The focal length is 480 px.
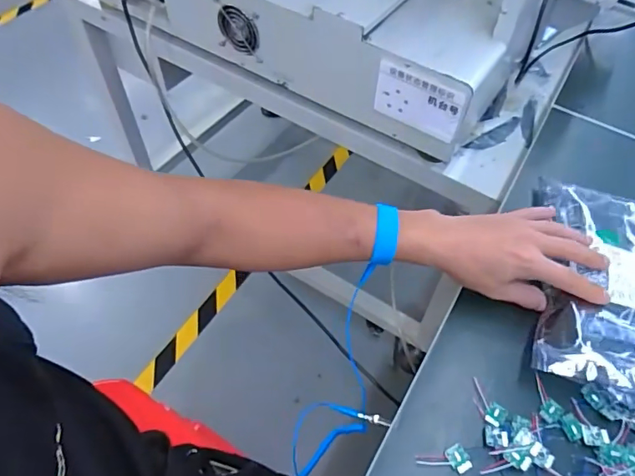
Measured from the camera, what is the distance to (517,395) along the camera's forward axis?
1.357 ft

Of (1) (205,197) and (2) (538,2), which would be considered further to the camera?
(2) (538,2)

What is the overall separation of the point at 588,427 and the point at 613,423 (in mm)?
23

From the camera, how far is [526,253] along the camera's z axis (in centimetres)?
42.3

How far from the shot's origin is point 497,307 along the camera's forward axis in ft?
1.52

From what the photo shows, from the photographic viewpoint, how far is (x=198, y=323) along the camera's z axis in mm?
1268

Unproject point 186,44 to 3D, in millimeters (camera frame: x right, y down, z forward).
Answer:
(-221, -329, 841)

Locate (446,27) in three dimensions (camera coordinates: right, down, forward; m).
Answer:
(0.173, -0.282, 0.635)

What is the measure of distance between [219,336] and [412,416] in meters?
0.92

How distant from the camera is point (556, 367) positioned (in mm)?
402

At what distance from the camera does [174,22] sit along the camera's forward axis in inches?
32.28

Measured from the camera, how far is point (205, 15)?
0.76 m

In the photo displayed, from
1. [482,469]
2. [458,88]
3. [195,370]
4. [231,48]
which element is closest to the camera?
[482,469]

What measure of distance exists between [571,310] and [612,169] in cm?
36.1

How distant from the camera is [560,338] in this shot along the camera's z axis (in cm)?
41.4

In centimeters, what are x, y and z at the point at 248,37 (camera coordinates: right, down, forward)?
(-10.2, -30.1, 73.2)

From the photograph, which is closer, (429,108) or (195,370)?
(429,108)

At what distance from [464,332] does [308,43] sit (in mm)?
453

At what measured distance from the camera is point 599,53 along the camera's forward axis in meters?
0.79

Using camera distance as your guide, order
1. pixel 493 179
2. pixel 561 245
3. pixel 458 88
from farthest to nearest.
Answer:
1. pixel 493 179
2. pixel 458 88
3. pixel 561 245

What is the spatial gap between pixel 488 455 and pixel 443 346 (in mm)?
101

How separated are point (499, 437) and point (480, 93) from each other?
1.788 feet

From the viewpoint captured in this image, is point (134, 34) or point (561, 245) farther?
point (134, 34)
